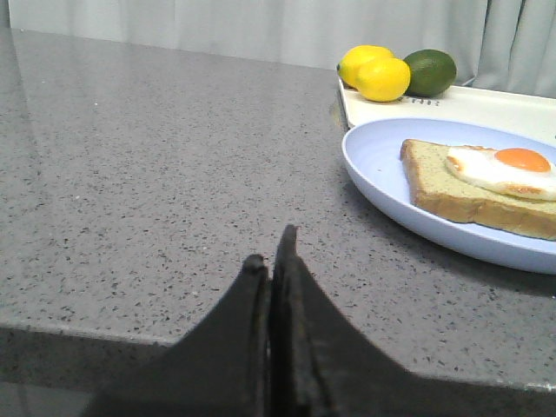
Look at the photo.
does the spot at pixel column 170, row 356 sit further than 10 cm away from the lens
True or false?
False
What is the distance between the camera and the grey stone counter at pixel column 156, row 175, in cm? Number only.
32.3
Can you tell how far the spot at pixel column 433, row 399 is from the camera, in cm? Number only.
6.2
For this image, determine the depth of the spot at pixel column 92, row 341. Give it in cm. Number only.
18.6
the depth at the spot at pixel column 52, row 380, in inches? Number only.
7.6
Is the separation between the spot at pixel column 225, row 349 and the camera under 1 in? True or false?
False
